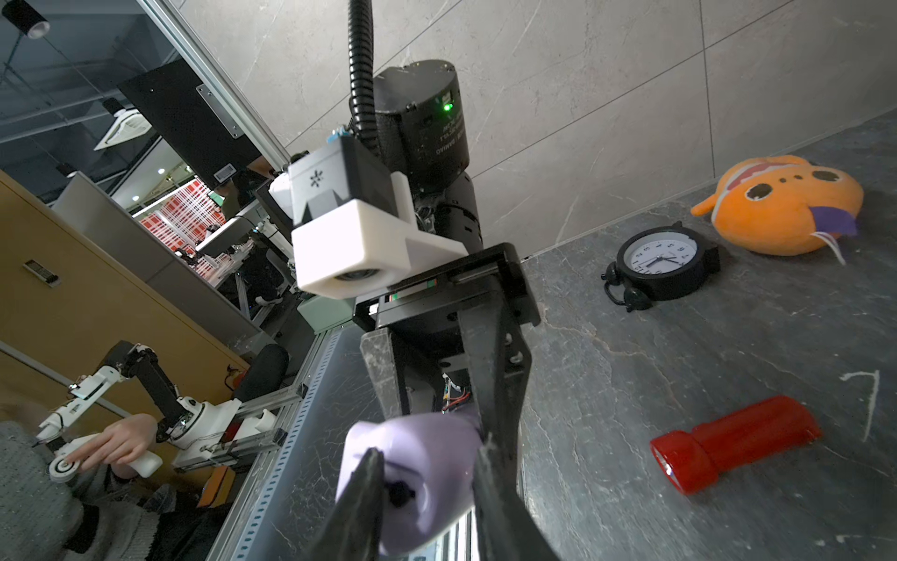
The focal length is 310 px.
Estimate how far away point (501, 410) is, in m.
0.137
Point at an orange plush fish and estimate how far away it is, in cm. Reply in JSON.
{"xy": [786, 205], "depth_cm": 34.2}
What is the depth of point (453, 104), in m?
0.182
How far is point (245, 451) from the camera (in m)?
0.709
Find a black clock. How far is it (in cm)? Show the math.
Location: (668, 260)
Edges: (647, 230), (671, 299)
Apparent size = √((671 - 647)² + (299 - 230)²) = 73 px
Real size ≈ 10.7 cm
Depth = focal length · real size / apparent size = 310 · 10.7 / 73 = 45.4 cm
